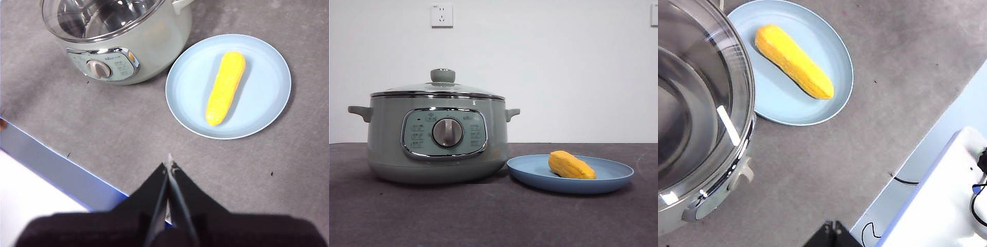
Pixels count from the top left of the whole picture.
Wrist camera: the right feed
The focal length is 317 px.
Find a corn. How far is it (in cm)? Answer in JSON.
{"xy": [794, 60], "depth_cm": 44.0}
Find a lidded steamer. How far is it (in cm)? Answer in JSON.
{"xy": [708, 202], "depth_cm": 29.0}
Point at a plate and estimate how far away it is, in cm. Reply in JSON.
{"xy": [838, 80], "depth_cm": 49.3}
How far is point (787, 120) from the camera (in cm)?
44.1
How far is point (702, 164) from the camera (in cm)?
26.5
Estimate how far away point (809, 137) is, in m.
0.456
